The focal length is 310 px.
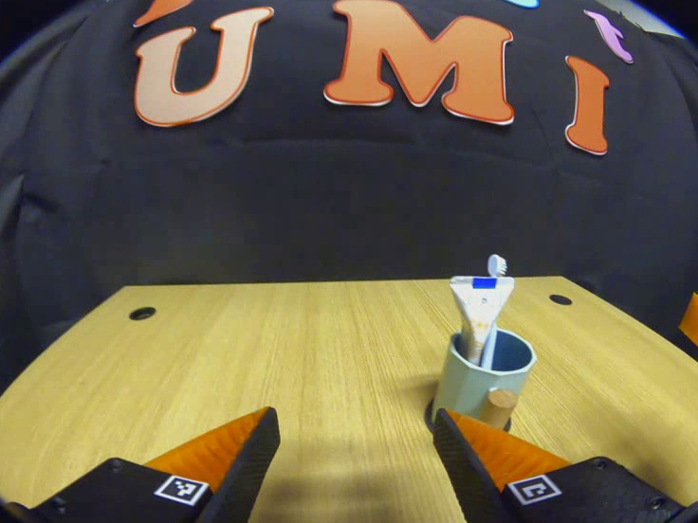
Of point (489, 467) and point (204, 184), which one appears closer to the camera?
point (489, 467)

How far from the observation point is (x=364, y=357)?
15.03 inches

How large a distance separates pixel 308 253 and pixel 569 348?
19.30 inches

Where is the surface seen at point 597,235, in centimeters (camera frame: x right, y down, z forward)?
(60.4, -9.3, 55.5)

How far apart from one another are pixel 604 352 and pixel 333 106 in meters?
0.631

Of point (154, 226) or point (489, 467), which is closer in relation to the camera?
point (489, 467)

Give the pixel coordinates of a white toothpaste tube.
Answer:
[481,313]

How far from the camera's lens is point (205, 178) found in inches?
18.26

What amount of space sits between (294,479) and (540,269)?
0.655m

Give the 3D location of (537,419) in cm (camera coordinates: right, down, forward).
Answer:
(20.6, 18.7, 23.8)

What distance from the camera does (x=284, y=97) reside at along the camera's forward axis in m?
0.426

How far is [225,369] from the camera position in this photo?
13.85 inches

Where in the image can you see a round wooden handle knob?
(499,407)

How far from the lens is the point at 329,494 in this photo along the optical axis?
17.9cm

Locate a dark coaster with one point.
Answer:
(428, 412)

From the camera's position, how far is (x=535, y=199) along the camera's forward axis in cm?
51.8

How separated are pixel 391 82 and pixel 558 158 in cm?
36.5

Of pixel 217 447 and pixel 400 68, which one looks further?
pixel 400 68

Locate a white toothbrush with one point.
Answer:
(496, 266)

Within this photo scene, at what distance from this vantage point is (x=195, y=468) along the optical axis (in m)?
0.068

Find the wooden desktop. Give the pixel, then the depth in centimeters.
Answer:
[273, 358], 37.9 centimeters

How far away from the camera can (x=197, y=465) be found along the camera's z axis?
70 mm
